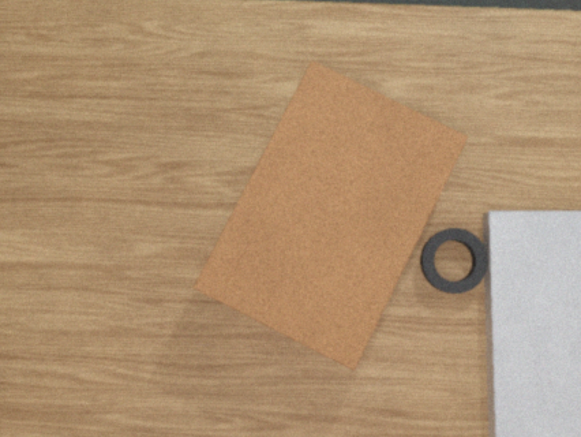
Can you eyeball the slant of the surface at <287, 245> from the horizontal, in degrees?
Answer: 0°
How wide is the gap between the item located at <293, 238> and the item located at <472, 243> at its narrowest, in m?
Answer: 0.011 m
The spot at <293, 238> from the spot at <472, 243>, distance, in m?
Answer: 0.144 m
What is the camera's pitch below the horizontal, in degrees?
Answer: 84°
